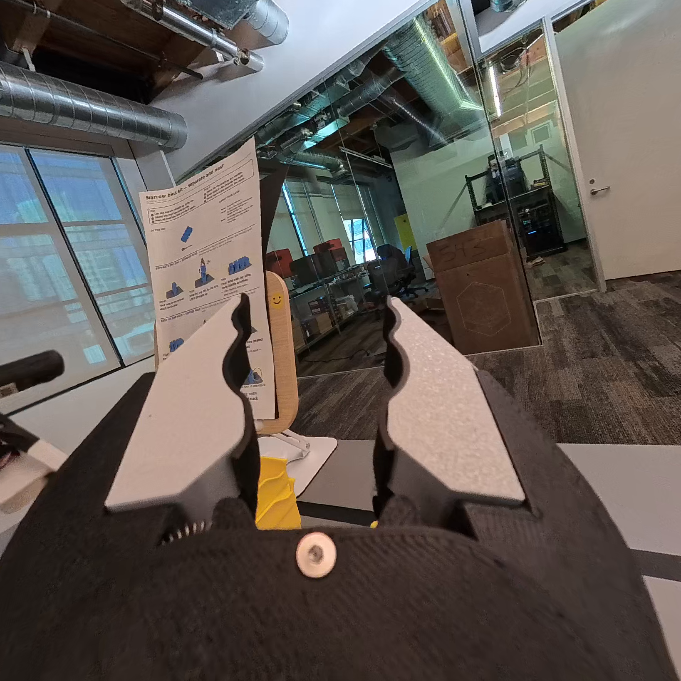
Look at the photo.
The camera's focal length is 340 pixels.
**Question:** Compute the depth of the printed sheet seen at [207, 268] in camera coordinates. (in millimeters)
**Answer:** 546mm.

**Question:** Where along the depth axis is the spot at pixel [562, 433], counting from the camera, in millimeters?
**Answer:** 1581mm.

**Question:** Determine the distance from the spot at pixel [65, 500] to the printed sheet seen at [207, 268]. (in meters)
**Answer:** 0.539m.

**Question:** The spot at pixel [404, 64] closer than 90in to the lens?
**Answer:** No.

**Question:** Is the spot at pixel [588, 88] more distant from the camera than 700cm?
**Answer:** No.

